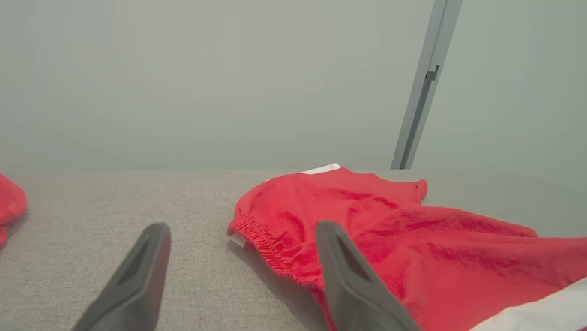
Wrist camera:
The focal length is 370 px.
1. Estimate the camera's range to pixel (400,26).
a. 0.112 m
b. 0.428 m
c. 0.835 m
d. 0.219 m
c.
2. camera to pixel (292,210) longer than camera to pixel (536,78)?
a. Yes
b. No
b.
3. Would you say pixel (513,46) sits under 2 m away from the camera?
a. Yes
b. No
a.
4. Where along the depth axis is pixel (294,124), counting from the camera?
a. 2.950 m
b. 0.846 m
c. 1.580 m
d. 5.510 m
b.
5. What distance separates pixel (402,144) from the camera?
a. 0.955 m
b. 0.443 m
a.
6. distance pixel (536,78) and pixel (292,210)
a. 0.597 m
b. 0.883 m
b.
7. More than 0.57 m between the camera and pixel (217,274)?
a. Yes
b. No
b.
